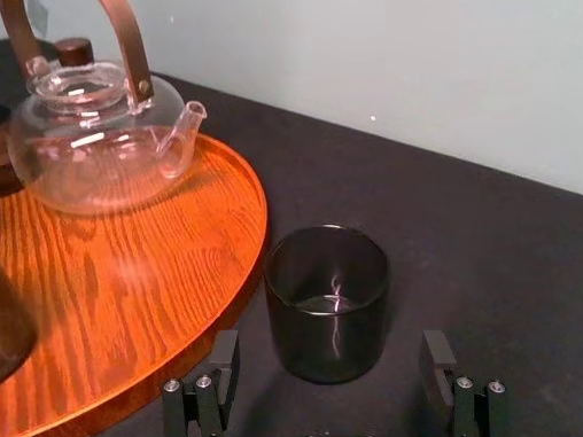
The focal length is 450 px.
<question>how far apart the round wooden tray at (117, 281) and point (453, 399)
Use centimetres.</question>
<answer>Around 23.4 centimeters.</answer>
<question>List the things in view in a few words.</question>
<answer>Teapot, round wooden tray, dark cup, gripper jaws, black surface, pale wall, partly visible dark objects</answer>
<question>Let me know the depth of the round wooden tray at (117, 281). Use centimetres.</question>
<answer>Roughly 30.8 centimeters.</answer>
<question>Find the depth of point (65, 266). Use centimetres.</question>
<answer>Depth: 32.4 centimeters.</answer>
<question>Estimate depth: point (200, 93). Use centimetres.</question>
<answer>Its depth is about 57.5 centimeters.</answer>
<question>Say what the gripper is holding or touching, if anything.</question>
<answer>Nothing; its jaws are open</answer>
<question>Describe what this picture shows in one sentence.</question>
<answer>A gripper's open jaws face a dark glass cup on a black surface, beside a round wooden tray holding a clear glass teapot, with a pale wall behind.</answer>
